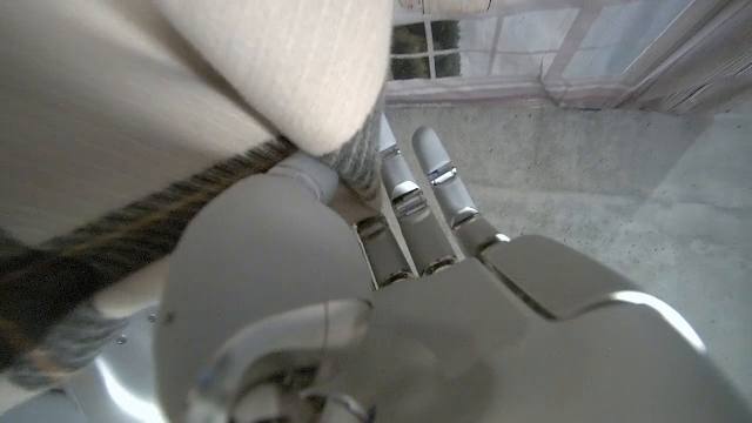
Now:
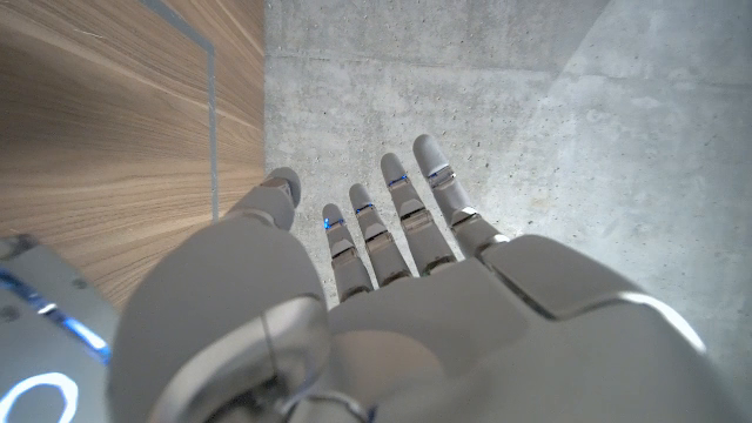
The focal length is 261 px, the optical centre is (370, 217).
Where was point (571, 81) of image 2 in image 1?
[662, 208]
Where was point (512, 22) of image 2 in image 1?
[583, 152]
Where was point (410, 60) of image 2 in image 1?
[477, 181]
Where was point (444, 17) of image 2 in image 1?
[511, 147]
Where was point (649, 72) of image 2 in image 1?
out of view
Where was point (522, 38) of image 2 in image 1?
[595, 165]
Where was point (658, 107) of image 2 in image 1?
out of view
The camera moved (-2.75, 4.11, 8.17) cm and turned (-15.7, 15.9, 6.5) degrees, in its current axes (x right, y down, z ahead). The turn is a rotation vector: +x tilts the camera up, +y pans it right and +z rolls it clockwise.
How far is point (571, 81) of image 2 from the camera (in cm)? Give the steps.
Same point in image 1: (662, 208)
Lens distortion: small, but non-square pixels can throw off triangulation
Depth by eye: about 67.4 cm
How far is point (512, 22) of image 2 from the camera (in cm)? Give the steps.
Same point in image 1: (583, 152)
Lens distortion: small, but non-square pixels can throw off triangulation
Depth by eye: about 65.3 cm
